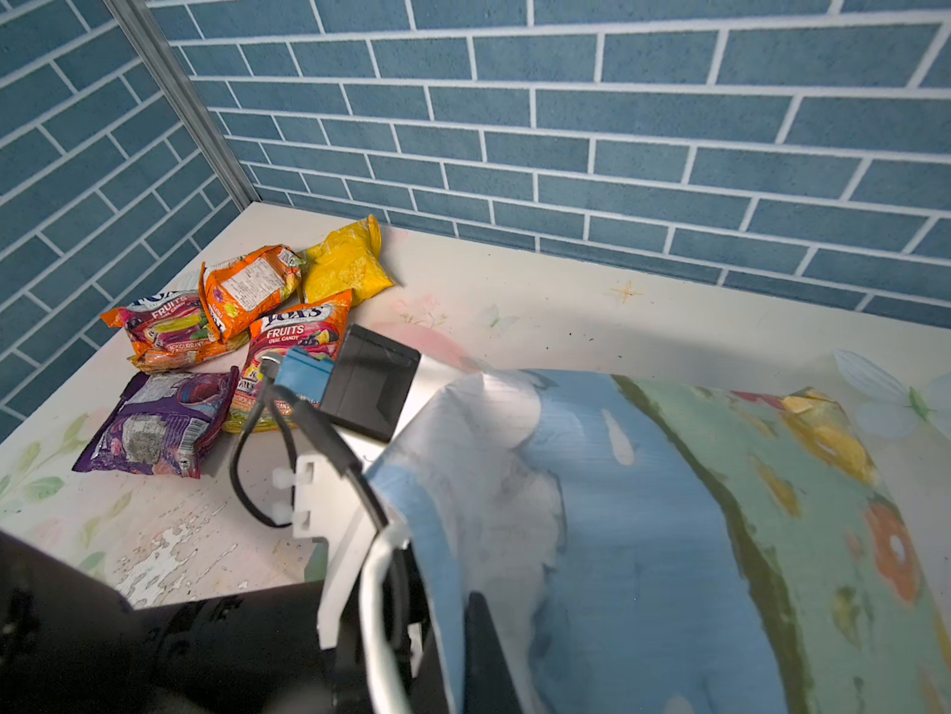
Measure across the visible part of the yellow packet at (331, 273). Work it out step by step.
Real size ≈ 11.1 cm
Edges: (301, 287), (380, 252)
Size in pixels = sqrt((380 - 301)^2 + (287 - 252)^2) = 86 px
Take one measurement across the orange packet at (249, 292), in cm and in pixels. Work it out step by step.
Real size ≈ 11.6 cm
Edges: (204, 305), (299, 280)
Size in pixels = sqrt((299 - 204)^2 + (305 - 280)^2) = 98 px
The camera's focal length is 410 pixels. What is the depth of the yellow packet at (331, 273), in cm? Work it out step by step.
Depth = focal length * real size / size in pixels = 410 * 11.1 / 86 = 52.9 cm
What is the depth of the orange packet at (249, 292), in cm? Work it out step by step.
Depth = focal length * real size / size in pixels = 410 * 11.6 / 98 = 48.5 cm
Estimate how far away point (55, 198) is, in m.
0.54
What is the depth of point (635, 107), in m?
0.37
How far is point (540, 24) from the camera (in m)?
0.36
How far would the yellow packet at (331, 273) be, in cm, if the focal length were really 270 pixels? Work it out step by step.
Depth = focal length * real size / size in pixels = 270 * 11.1 / 86 = 34.8 cm
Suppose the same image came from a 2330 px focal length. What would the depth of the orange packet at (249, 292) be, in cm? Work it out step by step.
Depth = focal length * real size / size in pixels = 2330 * 11.6 / 98 = 275.8 cm
